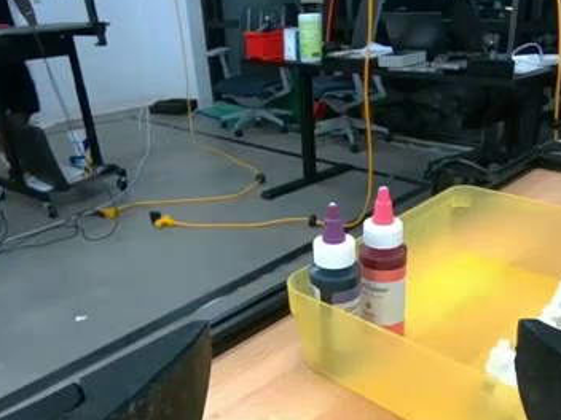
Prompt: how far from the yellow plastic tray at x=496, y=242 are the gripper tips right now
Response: Approximately 42.7 centimetres.

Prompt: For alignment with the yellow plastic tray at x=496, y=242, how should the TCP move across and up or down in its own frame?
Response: Right 16.2 centimetres, down 10.3 centimetres.

